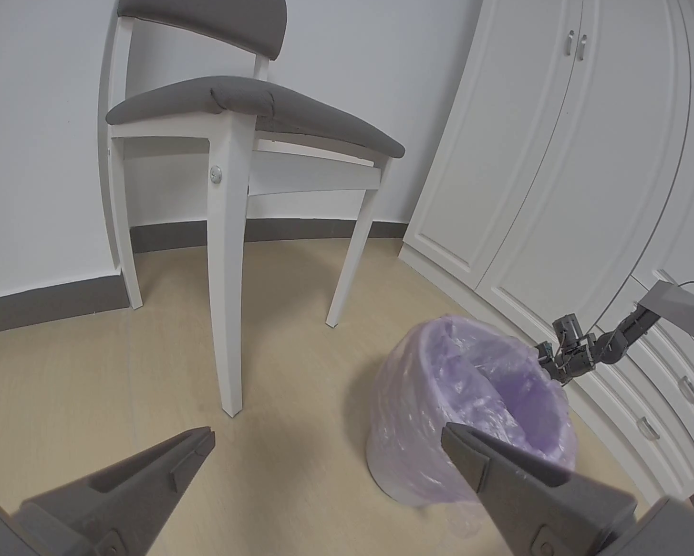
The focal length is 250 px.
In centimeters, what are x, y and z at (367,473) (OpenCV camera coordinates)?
(4.0, 31.4, 33.0)

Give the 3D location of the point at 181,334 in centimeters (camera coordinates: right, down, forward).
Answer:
(-35.4, 11.3, 44.9)

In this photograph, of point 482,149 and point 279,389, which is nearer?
point 279,389

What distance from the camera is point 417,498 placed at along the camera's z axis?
264 mm

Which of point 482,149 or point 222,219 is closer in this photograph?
point 222,219

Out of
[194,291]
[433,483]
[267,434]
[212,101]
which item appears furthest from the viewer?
[194,291]

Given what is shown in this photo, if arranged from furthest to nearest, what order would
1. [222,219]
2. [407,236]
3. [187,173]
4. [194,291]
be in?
[407,236] → [187,173] → [194,291] → [222,219]

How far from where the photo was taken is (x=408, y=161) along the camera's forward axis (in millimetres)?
1167

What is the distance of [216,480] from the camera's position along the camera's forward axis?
24.9 centimetres

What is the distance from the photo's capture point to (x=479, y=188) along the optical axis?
32.88 inches

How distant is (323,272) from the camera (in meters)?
0.85

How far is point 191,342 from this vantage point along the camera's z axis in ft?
1.45

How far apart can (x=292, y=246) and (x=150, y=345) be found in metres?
0.64

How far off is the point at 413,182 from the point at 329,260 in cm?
68.6

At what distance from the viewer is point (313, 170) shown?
26.2 cm

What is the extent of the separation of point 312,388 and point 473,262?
29.39 inches

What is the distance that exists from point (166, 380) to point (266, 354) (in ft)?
0.68

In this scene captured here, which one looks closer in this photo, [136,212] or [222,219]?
[222,219]

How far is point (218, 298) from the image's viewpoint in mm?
230

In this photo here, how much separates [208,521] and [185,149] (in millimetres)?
624

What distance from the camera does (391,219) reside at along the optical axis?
133.2 centimetres

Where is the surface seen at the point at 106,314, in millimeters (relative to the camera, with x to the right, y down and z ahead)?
(-549, 68, 408)

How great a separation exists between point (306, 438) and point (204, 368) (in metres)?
0.23
